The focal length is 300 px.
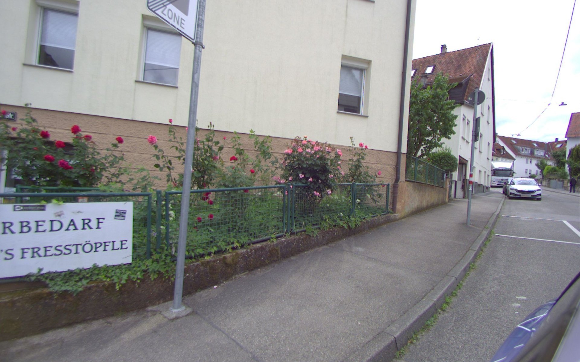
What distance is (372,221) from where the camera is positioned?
6.70 meters

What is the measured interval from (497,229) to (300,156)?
22.2 ft

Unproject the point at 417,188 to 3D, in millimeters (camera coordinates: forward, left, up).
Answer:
(9079, -3961, -316)

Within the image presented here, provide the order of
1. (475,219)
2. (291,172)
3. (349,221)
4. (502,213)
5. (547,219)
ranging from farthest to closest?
(502,213) > (547,219) > (475,219) > (349,221) > (291,172)

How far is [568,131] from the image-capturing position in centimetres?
4619

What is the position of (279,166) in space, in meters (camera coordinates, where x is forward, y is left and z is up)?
(5.42, 0.11, 0.20)

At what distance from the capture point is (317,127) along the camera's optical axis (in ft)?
25.3

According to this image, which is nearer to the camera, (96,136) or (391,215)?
(96,136)

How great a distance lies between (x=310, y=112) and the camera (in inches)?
301

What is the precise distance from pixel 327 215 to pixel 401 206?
3612mm

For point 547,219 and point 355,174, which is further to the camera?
point 547,219

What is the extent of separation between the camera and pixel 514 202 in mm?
17007

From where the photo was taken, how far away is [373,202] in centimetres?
795

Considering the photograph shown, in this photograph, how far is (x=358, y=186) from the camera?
625 cm

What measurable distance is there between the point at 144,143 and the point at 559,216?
567 inches

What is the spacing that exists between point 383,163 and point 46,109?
795cm

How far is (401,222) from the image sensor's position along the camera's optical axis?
7.61 m

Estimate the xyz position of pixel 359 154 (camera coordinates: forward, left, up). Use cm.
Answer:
(750, -183, 57)

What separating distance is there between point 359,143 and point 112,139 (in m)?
5.93

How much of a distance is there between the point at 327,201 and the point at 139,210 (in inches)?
136

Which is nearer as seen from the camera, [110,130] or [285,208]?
[285,208]

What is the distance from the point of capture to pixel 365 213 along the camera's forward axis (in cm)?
673

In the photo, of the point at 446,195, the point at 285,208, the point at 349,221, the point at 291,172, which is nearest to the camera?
the point at 285,208
